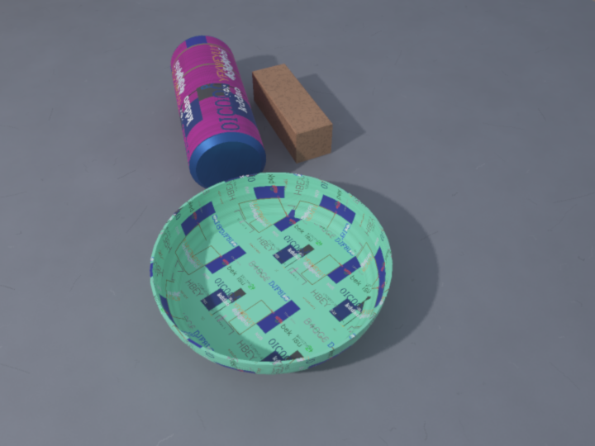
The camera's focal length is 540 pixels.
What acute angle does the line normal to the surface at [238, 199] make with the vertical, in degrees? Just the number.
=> 68
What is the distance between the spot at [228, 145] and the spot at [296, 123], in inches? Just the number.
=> 2.5
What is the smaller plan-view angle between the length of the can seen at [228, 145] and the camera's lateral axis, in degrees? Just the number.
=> 76
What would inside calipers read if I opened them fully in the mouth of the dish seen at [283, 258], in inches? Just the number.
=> 5.2
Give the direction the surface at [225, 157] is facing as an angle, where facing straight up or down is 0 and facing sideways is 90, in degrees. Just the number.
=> 90
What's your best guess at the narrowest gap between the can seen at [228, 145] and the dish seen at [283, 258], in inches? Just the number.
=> 0.7
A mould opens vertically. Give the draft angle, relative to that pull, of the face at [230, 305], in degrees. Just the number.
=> 90
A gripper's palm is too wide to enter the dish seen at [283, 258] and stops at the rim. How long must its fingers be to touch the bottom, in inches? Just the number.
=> 1.1
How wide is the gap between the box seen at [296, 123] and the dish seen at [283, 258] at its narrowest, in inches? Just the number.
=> 1.8
